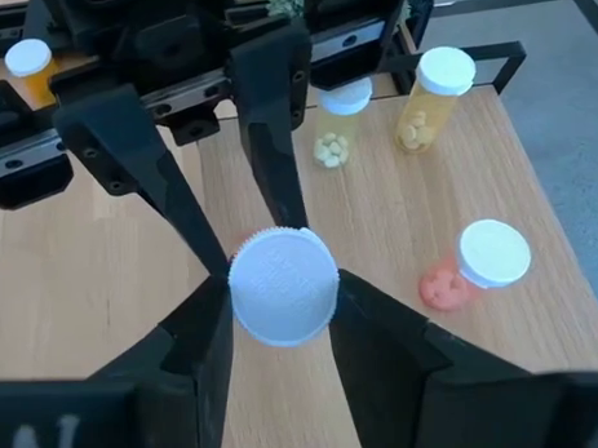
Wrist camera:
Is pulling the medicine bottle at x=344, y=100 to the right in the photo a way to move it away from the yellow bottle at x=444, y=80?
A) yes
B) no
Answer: B)
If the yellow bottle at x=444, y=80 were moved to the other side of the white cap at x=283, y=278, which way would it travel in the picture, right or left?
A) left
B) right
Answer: A)
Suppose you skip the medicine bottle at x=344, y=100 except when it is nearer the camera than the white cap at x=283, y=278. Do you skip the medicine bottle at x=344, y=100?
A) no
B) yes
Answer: B)
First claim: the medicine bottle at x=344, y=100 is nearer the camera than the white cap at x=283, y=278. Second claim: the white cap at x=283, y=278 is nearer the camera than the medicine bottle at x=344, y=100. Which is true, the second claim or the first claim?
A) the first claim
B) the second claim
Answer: B)
